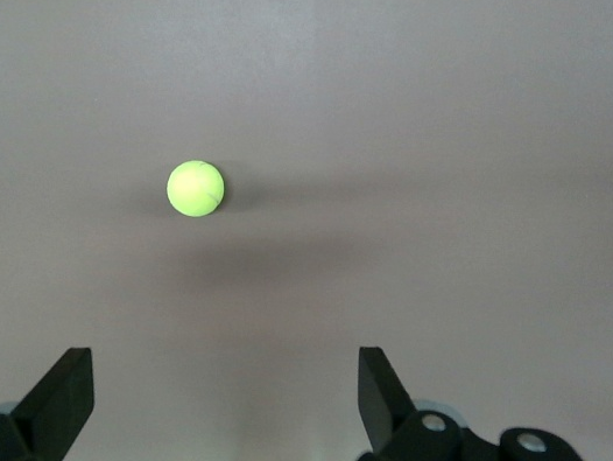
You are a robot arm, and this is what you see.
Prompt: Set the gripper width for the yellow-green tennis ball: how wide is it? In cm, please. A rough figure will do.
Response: 6

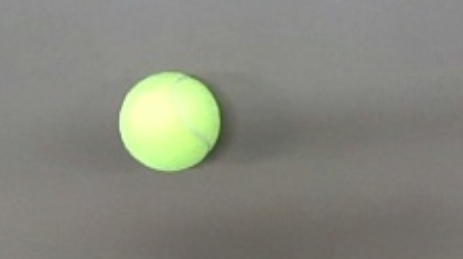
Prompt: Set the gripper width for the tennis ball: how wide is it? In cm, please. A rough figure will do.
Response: 7

